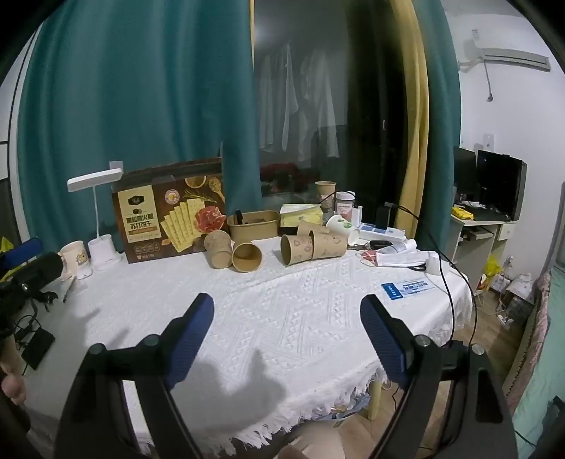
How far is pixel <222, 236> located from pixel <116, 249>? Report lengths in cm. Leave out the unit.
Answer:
46.3
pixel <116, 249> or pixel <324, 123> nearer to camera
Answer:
pixel <116, 249>
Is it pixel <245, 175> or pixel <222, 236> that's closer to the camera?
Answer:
pixel <222, 236>
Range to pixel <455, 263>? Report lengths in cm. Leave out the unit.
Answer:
107.2
